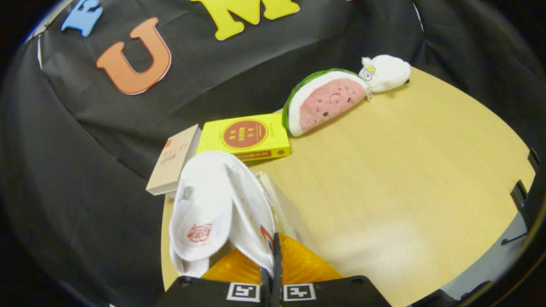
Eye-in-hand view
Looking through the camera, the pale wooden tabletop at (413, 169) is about 0.35m away.
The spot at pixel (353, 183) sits 0.40m from the camera.
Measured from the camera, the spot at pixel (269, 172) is 0.53m away.
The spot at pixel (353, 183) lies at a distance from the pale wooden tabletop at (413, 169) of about 0.15m.
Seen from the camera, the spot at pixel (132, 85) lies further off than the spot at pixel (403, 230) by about 0.32m.
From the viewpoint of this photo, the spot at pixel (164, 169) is 0.56m away.
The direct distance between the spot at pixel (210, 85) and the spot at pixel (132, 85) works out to 0.36m.
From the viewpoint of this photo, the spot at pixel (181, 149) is 0.60m away.
